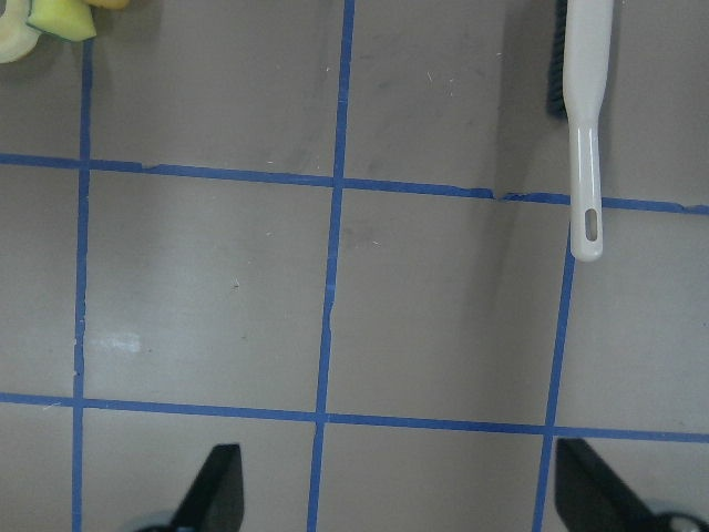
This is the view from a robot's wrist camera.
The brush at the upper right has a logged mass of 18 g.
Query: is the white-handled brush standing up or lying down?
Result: Lying down
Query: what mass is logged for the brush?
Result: The brush's logged mass is 18 g.
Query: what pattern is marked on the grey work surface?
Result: Blue lines form a grid across the surface.
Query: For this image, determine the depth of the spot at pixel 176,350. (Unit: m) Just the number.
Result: 0.517
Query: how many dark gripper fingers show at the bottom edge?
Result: There are two dark gripper fingers.
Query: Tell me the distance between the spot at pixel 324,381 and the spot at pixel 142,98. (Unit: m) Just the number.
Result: 0.328
